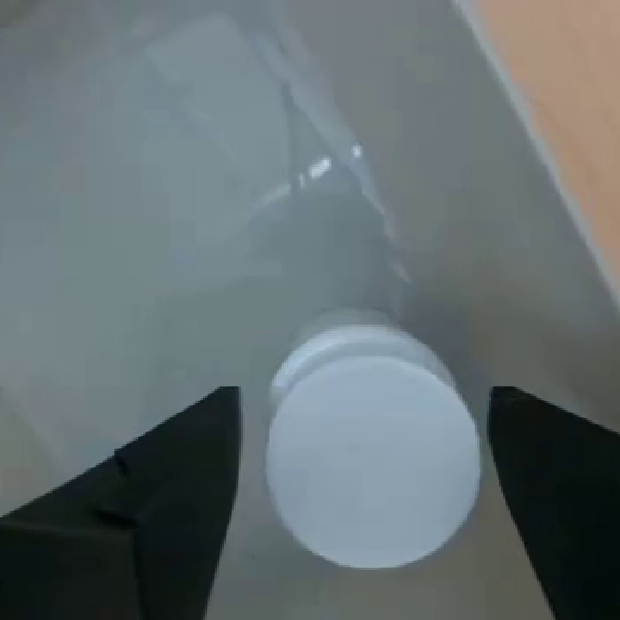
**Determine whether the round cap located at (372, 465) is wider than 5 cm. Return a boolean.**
false

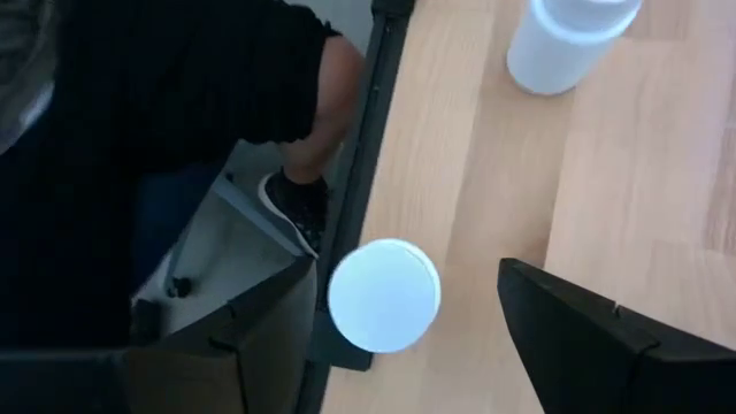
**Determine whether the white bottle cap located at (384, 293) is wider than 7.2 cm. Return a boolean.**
false

